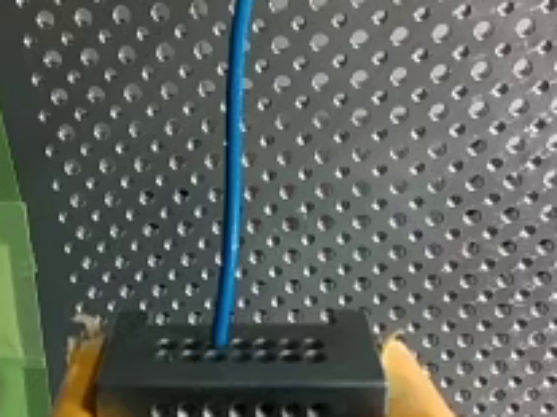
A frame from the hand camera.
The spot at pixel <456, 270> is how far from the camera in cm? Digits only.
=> 47.0
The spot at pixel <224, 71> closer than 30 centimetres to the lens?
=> No.
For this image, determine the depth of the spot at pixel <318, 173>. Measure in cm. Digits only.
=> 44.8
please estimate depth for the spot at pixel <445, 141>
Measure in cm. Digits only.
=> 44.0
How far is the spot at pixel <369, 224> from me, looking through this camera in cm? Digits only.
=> 45.9
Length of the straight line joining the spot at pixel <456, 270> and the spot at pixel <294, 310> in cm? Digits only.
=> 9.7
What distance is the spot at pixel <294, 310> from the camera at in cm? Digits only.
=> 48.9
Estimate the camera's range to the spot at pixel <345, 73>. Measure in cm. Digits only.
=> 42.6
